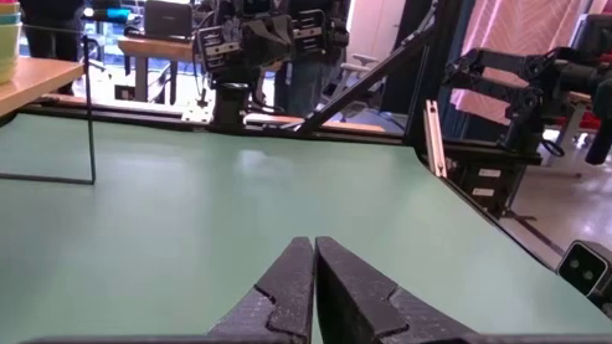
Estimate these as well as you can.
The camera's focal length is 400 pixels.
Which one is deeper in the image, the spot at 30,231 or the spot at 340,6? spot at 340,6
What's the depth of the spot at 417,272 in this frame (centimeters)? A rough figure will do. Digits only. 42
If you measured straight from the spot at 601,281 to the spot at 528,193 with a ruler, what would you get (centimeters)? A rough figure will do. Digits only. 353
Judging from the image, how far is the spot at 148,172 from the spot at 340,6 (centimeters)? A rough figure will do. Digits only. 37
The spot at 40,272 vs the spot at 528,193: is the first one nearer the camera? Yep.
